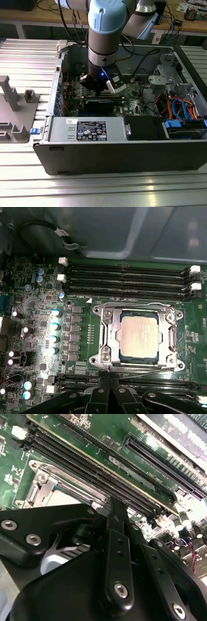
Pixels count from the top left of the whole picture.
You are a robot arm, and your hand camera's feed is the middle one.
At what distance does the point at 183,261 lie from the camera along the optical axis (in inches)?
8.04

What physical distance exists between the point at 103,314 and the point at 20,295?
99 millimetres

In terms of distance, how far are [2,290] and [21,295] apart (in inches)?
0.90

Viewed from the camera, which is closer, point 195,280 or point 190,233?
point 190,233

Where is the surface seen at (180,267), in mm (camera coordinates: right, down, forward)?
(92, -52, 207)

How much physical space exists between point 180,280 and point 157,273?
0.091 ft

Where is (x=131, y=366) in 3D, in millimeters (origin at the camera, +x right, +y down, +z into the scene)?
(30, 60, 180)

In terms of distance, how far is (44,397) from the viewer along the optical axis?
0.172 m

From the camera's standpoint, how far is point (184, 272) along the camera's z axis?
199mm

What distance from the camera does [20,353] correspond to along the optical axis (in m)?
0.181

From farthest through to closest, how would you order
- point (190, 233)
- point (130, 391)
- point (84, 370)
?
point (84, 370) > point (190, 233) > point (130, 391)

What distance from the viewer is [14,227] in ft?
0.513

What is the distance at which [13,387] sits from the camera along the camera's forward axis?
0.174m

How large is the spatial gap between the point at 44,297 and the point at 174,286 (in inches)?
5.94

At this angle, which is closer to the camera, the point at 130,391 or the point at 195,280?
the point at 130,391

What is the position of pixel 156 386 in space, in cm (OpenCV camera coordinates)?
(5.5, 7.9, 17.7)

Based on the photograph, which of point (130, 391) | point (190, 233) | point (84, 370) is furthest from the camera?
point (84, 370)

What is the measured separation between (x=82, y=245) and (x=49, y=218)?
0.161 ft

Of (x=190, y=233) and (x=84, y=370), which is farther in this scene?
(x=84, y=370)

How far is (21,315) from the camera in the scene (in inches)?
7.39

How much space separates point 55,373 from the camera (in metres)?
0.180

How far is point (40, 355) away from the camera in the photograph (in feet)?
0.598

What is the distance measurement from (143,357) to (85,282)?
0.339ft
